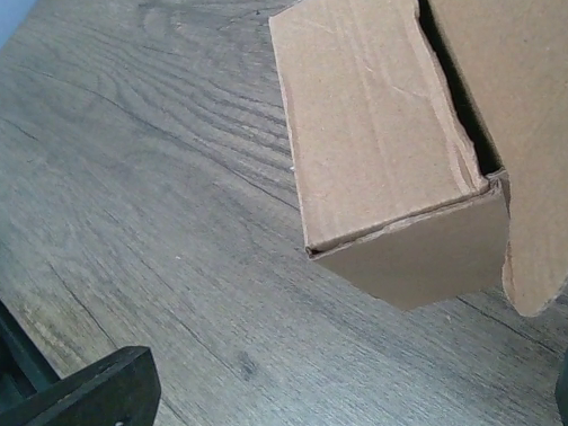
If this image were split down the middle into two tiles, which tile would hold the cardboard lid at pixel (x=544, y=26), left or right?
right
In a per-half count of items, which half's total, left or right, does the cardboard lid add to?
right
